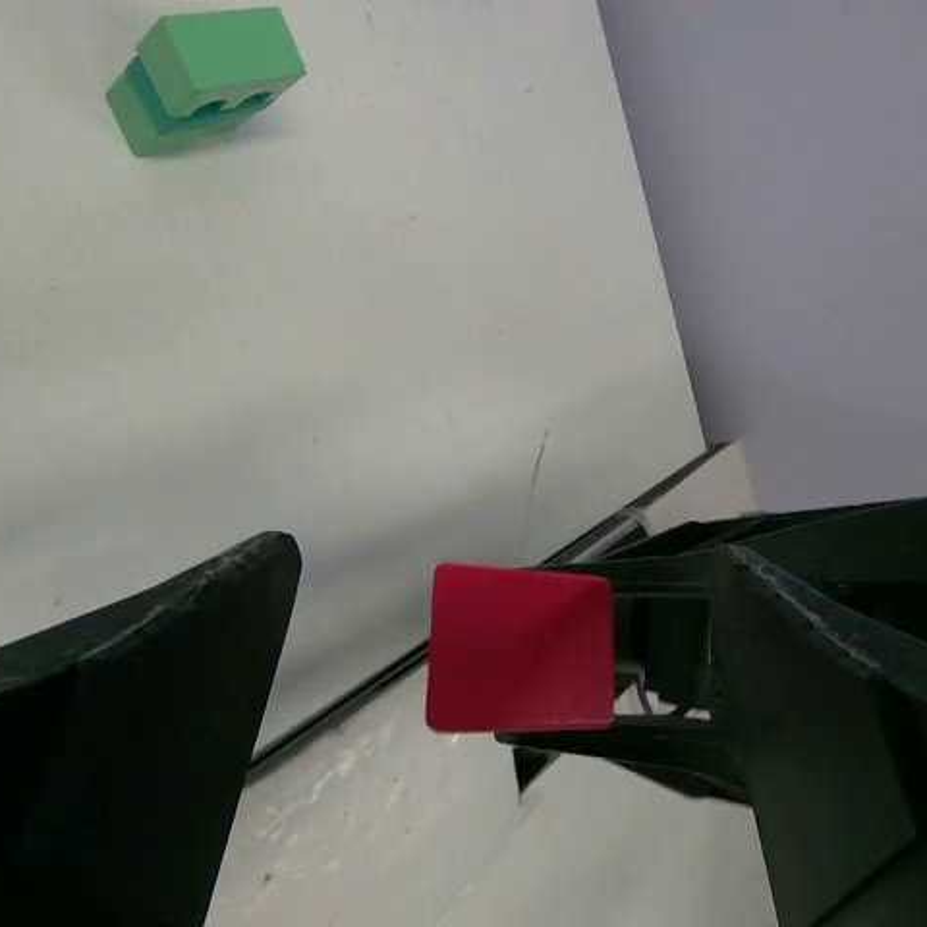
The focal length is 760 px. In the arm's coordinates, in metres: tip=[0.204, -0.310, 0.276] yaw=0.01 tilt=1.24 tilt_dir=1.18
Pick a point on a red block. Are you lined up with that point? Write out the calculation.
Red block: at (522, 638)
Where the gripper would land if lowered straight down: (53, 577)
Offset right in the picture ≈ 0.003 m
Offset up in the picture ≈ -0.016 m
Picture right, in the arm's axes = (cos(yaw), sin(yaw)) = (cos(0.01), sin(0.01)) = (1.000, 0.010)
Picture up, in the arm's axes = (-sin(yaw), cos(yaw)) = (-0.010, 1.000)
Move = offset right * picture right + offset up * picture up = 0.003 * (1.000, 0.010) + (-0.016) * (-0.010, 1.000) = (0.003, -0.016) m
New position = tip + move = (0.204, -0.310) + (0.003, -0.016) = (0.207, -0.326) m
Length of the move = sqrt(0.003^2 + (-0.016)^2) = 0.016 m
Lined up (within 0.02 m)? 0.016 < 0.02, so yes
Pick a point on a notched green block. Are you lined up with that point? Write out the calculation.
Notched green block: at (226, 58)
Where the gripper would land if lowered straight down: (53, 577)
Offset right in the picture ≈ 0.016 m
Offset up in the picture ≈ 0.214 m
Picture right, in the arm's axes = (cos(yaw), sin(yaw)) = (cos(0.01), sin(0.01)) = (1.000, 0.010)
Picture up, in the arm's axes = (-sin(yaw), cos(yaw)) = (-0.010, 1.000)
Move = offset right * picture right + offset up * picture up = 0.016 * (1.000, 0.010) + 0.214 * (-0.010, 1.000) = (0.014, 0.214) m
New position = tip + move = (0.204, -0.310) + (0.014, 0.214) = (0.218, -0.096) m
Length of the move = sqrt(0.014^2 + 0.214^2) = 0.214 m
Lined up (within 0.02 m)? 0.214 >= 0.02, so no
